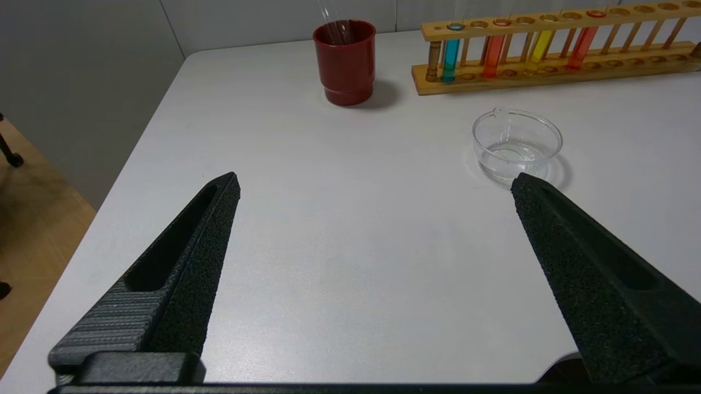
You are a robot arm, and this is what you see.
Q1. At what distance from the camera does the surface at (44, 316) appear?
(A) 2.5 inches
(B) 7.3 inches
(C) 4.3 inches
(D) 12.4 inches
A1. D

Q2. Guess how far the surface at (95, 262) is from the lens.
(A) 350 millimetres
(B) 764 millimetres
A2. A

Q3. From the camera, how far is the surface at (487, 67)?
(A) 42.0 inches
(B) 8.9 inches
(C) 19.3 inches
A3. C

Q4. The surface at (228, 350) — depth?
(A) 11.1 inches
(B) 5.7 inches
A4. A

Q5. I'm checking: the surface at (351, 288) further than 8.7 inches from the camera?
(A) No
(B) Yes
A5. B

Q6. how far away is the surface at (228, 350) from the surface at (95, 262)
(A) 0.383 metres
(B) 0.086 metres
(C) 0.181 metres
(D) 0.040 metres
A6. C

